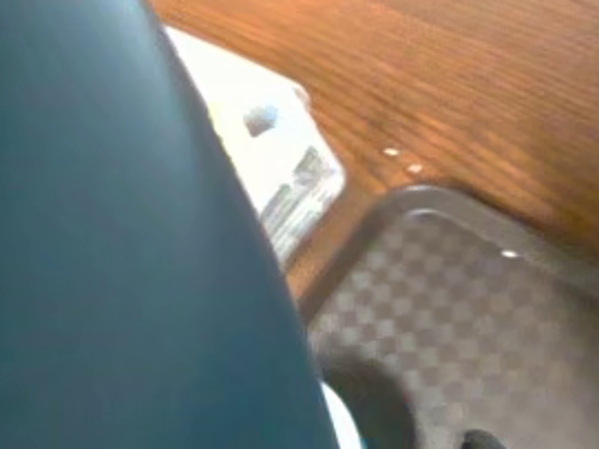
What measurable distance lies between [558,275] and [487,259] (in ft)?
0.148

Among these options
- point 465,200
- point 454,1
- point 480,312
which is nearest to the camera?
point 480,312

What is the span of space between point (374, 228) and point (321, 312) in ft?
0.226

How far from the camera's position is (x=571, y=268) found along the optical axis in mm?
421

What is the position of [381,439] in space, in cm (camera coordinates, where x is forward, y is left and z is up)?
(42.9, -5.0, -12.9)

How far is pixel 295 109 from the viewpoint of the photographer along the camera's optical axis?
0.458 m

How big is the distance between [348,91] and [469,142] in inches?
4.71

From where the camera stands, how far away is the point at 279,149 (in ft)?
1.508

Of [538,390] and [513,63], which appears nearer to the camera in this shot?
[538,390]

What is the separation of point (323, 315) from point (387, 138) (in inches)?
5.62

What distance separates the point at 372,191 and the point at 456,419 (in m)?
0.177

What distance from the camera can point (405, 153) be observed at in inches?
20.48

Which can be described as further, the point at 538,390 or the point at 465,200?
the point at 465,200

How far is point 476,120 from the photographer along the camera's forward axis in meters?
0.506

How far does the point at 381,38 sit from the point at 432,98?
85 mm

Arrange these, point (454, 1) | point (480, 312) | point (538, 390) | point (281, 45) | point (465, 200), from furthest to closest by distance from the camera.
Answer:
point (281, 45), point (454, 1), point (465, 200), point (480, 312), point (538, 390)

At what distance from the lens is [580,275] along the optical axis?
1.369 feet

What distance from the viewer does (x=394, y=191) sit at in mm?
503

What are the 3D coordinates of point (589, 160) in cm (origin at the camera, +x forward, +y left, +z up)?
(45.1, -18.5, 4.1)

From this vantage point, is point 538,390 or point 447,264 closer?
point 538,390

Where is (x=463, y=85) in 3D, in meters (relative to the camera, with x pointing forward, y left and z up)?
(0.526, -0.121, 0.103)

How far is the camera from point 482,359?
0.422 meters

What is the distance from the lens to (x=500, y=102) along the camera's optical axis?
0.503m
